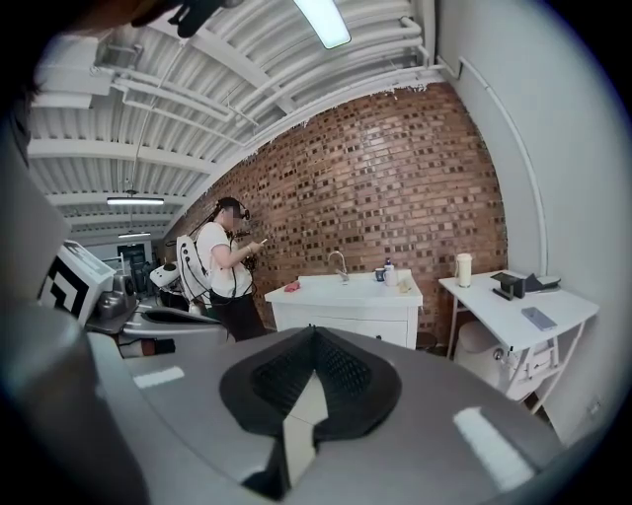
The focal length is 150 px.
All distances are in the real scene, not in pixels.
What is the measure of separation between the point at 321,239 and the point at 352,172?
2.143 feet

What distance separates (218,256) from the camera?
88.5 cm

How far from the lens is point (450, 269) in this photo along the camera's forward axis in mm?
917

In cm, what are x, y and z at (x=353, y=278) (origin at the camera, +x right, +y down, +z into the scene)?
(30.1, 22.4, 123.7)

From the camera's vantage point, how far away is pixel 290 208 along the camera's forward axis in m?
1.466

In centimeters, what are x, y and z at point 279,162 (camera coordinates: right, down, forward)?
(-41.5, -99.6, 147.7)

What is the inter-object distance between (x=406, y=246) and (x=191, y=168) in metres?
3.189

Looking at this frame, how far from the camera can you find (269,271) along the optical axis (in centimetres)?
168.2

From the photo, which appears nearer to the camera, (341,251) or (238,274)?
(238,274)

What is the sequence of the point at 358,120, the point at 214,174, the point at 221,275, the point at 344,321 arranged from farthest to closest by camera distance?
1. the point at 214,174
2. the point at 358,120
3. the point at 221,275
4. the point at 344,321

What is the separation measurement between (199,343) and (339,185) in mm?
1348

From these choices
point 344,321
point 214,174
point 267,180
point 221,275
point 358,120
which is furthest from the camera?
point 214,174

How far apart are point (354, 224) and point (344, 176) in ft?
1.442

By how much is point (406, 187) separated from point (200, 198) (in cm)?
322.1

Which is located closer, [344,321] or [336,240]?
[344,321]

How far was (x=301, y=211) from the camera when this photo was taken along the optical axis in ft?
4.647

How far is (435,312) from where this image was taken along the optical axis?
981 millimetres

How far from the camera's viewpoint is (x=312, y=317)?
3.008 feet

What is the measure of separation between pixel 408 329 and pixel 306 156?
1634 millimetres

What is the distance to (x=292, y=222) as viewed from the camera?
4.823ft

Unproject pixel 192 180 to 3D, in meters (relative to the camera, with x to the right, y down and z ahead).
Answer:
(-2.516, -1.453, 2.298)

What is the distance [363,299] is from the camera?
2.385 ft

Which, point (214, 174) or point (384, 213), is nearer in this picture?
point (384, 213)
